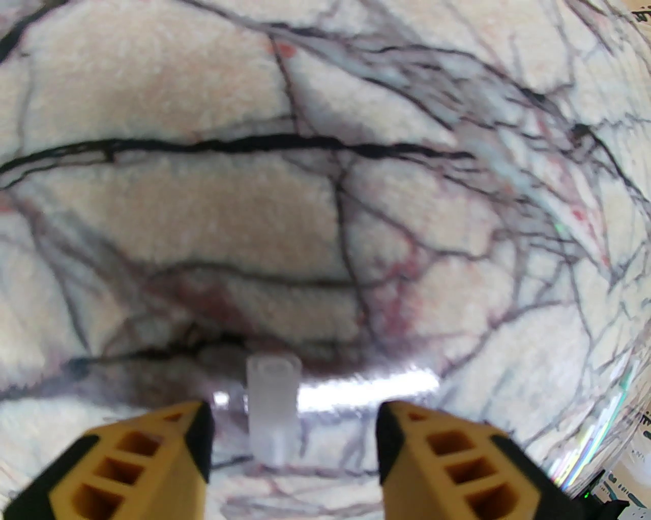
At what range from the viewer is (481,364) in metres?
0.116

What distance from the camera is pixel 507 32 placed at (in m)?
0.091

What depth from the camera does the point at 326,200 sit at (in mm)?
92

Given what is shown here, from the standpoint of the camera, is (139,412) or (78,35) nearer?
(78,35)

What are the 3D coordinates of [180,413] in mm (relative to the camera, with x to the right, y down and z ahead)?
(-31, 43, 78)

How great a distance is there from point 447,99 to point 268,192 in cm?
6.5

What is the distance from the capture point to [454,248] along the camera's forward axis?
0.335 feet

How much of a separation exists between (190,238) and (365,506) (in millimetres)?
145

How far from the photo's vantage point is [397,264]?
0.099m

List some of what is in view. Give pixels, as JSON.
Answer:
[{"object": "clear cap", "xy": [273, 411]}]

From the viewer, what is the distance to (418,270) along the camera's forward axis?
101 millimetres

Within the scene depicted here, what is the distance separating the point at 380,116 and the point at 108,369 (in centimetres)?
11.2

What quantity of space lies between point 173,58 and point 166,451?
98mm

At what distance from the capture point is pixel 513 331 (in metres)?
0.116

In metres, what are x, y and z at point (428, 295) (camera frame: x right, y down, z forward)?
(0.043, 0.015, 0.103)

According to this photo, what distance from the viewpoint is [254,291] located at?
3.65 inches
